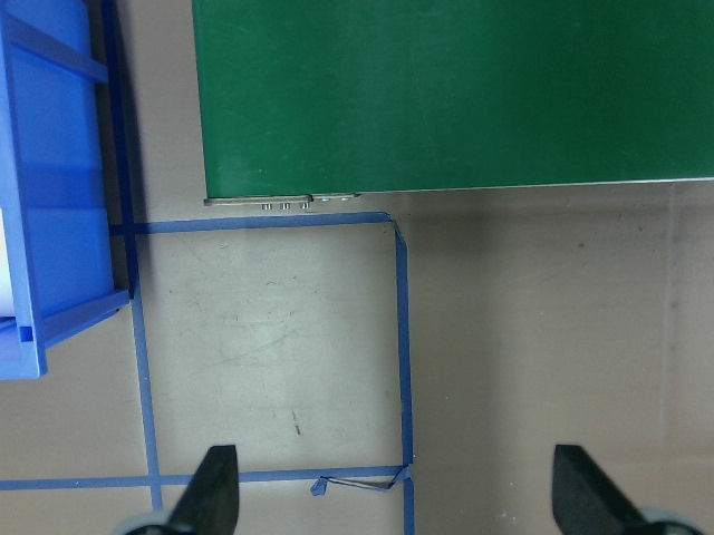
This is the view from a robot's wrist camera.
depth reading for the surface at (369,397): 47.9 cm
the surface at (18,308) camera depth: 32.7 cm
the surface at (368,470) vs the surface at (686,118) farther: the surface at (368,470)
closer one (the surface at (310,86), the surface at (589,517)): the surface at (589,517)
